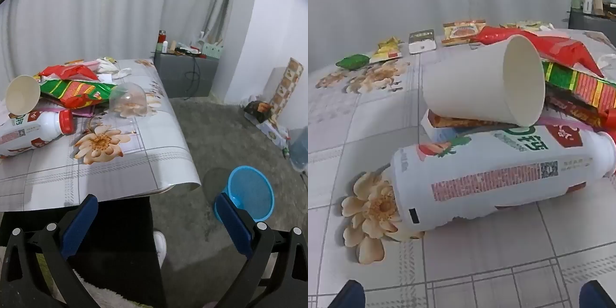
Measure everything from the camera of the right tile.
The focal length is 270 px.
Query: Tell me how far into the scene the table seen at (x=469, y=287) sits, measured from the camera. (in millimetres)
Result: 167 millimetres.
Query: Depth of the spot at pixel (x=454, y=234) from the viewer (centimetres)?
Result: 20.1 centimetres.
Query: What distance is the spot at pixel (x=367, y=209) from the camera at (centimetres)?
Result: 23.5 centimetres.
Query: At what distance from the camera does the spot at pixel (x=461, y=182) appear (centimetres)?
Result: 16.9 centimetres.
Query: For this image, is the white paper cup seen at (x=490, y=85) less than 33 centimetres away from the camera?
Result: Yep.
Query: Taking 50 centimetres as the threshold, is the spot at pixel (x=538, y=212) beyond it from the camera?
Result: Nope.
